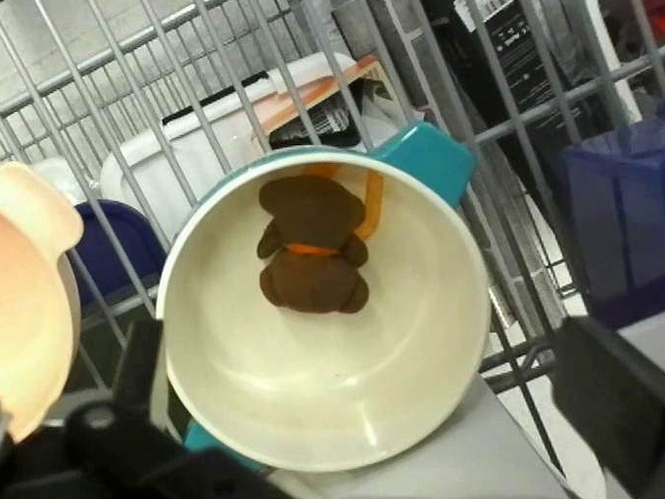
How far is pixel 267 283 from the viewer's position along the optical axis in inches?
11.82

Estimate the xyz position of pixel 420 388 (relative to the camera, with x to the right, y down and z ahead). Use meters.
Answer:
(0.035, 0.056, 0.294)

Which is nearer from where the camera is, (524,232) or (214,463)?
(214,463)

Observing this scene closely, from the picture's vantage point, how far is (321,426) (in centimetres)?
29.8

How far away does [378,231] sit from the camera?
0.988ft

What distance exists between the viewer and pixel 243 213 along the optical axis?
285 mm

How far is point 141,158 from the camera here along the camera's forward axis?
27.54 inches

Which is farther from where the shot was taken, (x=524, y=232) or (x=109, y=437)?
(x=524, y=232)

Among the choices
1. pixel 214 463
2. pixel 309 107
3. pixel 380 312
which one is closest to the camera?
pixel 214 463

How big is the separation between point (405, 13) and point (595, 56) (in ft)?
0.666

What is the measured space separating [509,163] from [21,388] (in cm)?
71.8

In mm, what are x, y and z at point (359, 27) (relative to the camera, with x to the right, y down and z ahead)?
(29, -254, 842)

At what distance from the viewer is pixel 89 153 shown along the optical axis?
0.941 m

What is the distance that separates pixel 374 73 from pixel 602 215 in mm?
401

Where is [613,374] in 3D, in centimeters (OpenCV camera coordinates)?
(5.3, 2.4, 14.5)

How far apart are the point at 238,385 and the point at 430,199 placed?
0.114 metres

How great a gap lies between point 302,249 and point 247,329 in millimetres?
44

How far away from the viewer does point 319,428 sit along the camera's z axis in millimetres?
297

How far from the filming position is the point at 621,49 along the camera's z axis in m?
0.800

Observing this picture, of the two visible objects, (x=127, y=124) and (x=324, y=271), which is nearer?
(x=324, y=271)

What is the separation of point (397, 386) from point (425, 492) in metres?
0.053

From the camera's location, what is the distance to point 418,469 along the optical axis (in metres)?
0.272

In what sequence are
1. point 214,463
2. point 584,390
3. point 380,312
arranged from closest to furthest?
point 214,463
point 584,390
point 380,312
